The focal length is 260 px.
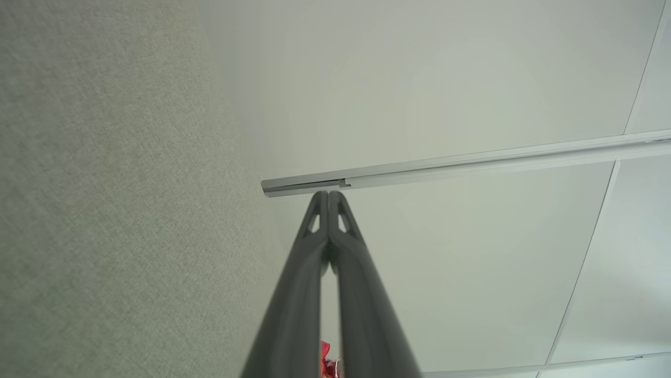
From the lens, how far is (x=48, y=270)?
12.7 centimetres

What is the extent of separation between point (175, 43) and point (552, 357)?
165.3 centimetres

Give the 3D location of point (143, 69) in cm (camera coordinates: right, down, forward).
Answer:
(-16.0, -9.2, 21.1)

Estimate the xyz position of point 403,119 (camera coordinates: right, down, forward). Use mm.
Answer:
(176, -155, 668)

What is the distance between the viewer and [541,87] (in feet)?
2.005

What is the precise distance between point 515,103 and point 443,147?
197 mm

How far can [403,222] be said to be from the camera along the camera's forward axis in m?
0.818

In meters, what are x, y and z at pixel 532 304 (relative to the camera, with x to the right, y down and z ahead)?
(0.754, 0.477, 0.957)

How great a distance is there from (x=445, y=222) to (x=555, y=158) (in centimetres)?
33.9

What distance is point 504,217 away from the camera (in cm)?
78.9

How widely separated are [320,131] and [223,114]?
0.368m

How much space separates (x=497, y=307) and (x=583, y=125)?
717 millimetres

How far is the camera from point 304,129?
0.692m

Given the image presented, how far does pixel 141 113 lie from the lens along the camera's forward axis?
7.91 inches

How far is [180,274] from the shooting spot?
0.711 ft

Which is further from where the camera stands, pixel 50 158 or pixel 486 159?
pixel 486 159

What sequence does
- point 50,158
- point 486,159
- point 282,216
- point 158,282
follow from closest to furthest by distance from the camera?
point 50,158
point 158,282
point 486,159
point 282,216

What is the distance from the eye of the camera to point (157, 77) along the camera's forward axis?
0.738 ft

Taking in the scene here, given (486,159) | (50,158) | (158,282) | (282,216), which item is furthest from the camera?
(282,216)

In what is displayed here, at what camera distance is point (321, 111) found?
0.667 meters

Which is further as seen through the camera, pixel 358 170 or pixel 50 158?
pixel 358 170

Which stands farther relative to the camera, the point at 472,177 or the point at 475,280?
the point at 475,280

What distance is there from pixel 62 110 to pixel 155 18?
14.5 cm
